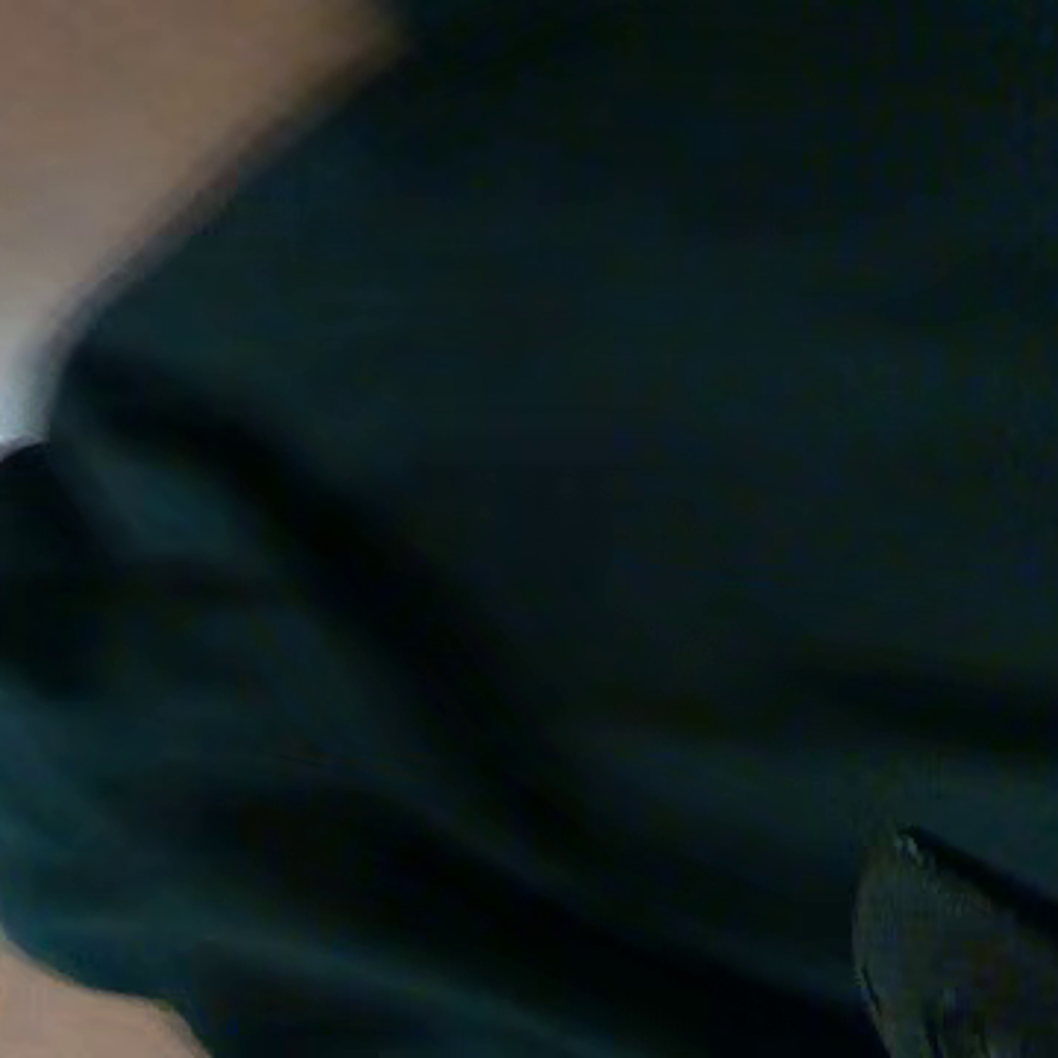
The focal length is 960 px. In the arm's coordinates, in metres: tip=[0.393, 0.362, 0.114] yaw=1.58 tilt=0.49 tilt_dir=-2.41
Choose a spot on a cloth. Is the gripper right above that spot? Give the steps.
Cloth: pixel (683, 486)
Where the gripper would land: (601, 653)
Error right in the picture ~ 0.016 m
Error up in the picture ~ 0.036 m
Picture right, in the arm's axes = (cos(yaw), sin(yaw)) = (cos(1.58), sin(1.58)) = (-0.009, 1.000)
Picture up, in the arm's axes = (-sin(yaw), cos(yaw)) = (-1.000, -0.009)
Move = error right * picture right + error up * picture up = 0.016 * (-0.009, 1.000) + 0.036 * (-1.000, -0.009) = (-0.036, 0.016) m
Target = tip + move = (0.393, 0.362) + (-0.036, 0.016) = (0.357, 0.378) m
Length of the move = sqrt((-0.036)**2 + 0.016**2) = 0.039 m
Lined up (within 0.02 m)? 0.039 >= 0.02, so no
